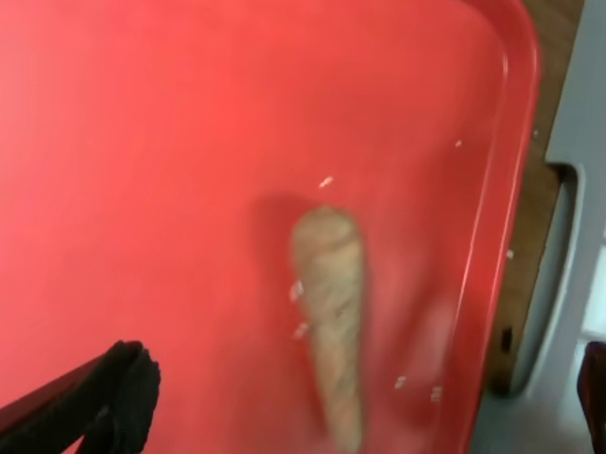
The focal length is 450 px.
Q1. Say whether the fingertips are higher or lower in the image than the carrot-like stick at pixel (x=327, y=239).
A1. Lower.

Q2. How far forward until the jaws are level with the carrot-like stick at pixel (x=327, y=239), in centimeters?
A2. Approximately 10.0 centimeters.

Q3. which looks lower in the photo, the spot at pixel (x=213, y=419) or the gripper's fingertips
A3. The spot at pixel (x=213, y=419).

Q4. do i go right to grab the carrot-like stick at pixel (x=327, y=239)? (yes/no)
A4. No.

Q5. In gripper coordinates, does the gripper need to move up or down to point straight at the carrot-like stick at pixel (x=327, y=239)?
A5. Down.

